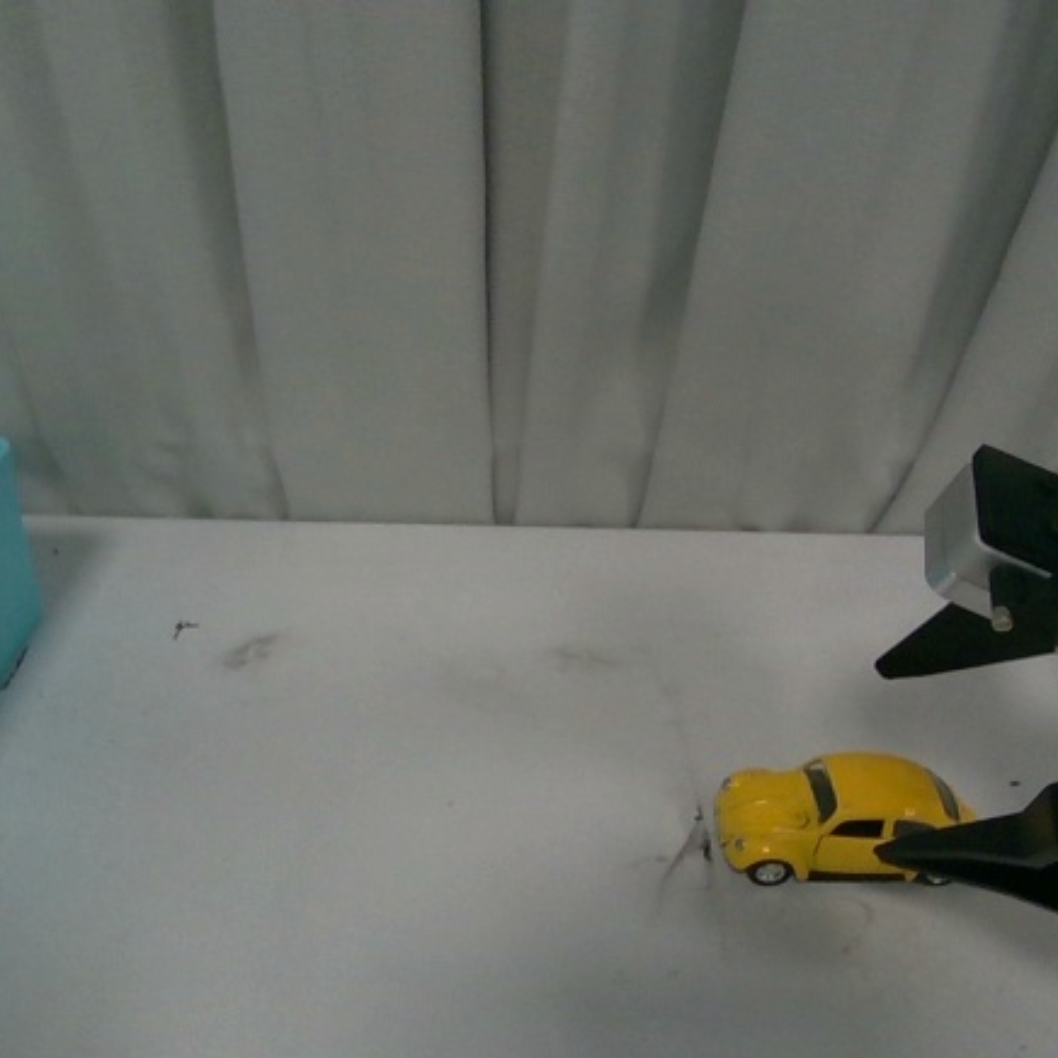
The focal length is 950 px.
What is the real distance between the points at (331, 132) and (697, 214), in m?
0.177
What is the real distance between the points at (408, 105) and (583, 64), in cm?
7.8
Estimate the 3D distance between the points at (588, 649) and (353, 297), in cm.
21.9
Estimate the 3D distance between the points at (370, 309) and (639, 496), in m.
0.200
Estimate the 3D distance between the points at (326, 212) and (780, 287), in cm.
22.4
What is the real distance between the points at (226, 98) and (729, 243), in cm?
24.3
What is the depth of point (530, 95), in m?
0.453
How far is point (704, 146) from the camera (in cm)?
44.2
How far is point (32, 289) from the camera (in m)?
0.486
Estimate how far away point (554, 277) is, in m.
0.473
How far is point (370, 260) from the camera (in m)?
0.467
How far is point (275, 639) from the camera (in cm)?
51.6
